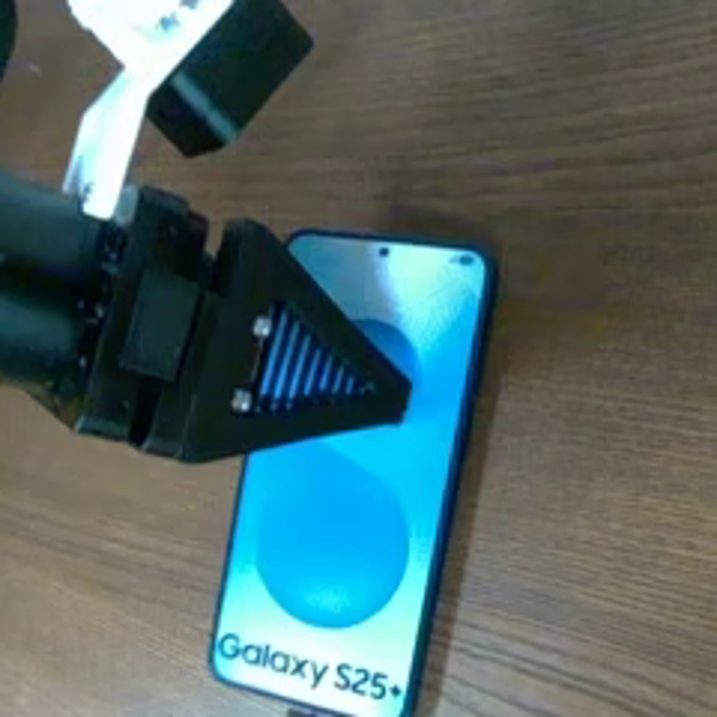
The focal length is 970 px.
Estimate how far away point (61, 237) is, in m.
0.246
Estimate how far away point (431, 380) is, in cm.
31.5
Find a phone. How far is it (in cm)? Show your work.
Location: (342, 521)
Endpoints: (308, 707), (395, 240)
Size in the image = √((395 - 308)² + (707 - 240)²) = 475 px
Physical size ≈ 16.1 cm
Distance from the camera = focal length × physical size / size in the image = 970 × 16.1 / 475 = 32.9 cm
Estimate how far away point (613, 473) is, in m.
0.283
